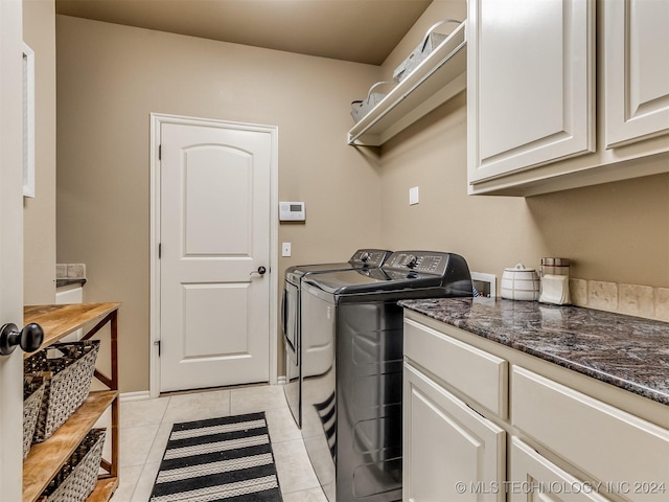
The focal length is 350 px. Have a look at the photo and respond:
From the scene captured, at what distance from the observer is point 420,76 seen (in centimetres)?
191

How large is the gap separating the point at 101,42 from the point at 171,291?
181 cm

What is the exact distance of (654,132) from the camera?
2.61 feet

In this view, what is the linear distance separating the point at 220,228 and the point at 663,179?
8.15ft

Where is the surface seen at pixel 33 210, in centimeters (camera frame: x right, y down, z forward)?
(-140, -19, 164)

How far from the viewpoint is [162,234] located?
2.59 meters

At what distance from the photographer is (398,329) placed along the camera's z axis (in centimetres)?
152

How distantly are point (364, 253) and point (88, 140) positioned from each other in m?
2.12

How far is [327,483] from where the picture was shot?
1514 millimetres

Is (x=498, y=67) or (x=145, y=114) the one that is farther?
(x=145, y=114)

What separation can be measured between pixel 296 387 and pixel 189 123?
80.0 inches

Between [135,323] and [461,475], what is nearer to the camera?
[461,475]

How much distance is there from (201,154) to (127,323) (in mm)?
1346

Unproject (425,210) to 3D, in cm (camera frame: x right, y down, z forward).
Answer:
(61, -27, 235)

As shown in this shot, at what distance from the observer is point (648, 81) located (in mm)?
804

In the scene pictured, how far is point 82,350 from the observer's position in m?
1.41

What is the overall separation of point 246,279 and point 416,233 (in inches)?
52.8

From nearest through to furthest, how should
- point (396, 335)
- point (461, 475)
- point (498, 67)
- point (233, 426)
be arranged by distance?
point (461, 475) < point (498, 67) < point (396, 335) < point (233, 426)

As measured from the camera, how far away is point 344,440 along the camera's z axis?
1.43 meters

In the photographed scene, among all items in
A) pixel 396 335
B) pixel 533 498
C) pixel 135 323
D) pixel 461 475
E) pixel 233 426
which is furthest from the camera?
pixel 135 323

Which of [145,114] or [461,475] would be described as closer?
[461,475]

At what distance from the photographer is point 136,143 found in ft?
8.32

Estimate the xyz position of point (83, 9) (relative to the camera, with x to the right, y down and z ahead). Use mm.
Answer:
(-1663, -1593, 2332)
